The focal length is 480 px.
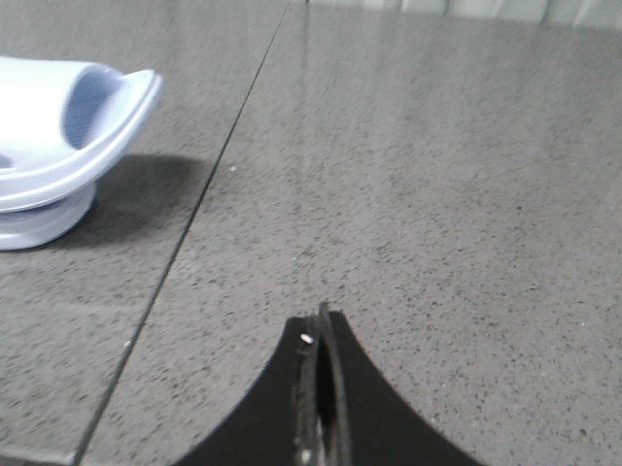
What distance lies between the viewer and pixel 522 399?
247 millimetres

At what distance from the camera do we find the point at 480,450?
22.6 cm

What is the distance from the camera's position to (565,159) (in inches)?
16.09

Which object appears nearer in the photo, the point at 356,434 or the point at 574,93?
the point at 356,434

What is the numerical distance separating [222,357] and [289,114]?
25.8cm

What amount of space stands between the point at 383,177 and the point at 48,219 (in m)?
0.238

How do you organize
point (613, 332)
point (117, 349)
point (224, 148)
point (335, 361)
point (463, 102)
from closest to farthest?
point (335, 361), point (117, 349), point (613, 332), point (224, 148), point (463, 102)

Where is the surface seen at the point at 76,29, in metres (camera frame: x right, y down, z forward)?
(-0.268, -0.223, 0.560)

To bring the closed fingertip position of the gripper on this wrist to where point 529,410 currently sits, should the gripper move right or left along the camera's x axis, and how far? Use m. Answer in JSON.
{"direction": "right", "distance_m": 0.108}

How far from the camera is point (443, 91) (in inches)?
19.25

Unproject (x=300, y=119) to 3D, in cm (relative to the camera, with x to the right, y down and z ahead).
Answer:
(-0.7, -9.3, 43.8)

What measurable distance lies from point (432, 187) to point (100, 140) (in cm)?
23.8

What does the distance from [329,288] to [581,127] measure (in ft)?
1.030

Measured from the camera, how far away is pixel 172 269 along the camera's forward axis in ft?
0.987

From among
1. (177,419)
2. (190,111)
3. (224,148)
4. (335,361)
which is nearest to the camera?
(335,361)

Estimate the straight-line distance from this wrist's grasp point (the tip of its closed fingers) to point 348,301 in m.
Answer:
0.174

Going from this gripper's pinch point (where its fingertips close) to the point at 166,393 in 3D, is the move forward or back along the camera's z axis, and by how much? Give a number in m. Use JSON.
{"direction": "forward", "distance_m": 0.124}

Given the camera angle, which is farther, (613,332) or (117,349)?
(613,332)

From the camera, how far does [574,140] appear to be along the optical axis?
43.1 cm

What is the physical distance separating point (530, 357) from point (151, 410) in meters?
0.201

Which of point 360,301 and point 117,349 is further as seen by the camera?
point 360,301

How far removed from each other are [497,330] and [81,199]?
271 millimetres

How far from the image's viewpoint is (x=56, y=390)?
0.239 m

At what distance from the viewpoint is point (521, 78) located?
519 mm

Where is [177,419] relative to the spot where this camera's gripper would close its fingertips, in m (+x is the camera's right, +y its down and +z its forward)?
(-0.066, 0.063, 0.115)

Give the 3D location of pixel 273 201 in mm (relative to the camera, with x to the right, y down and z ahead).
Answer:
(-25, -15, 353)

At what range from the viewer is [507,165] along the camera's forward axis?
39.9 centimetres
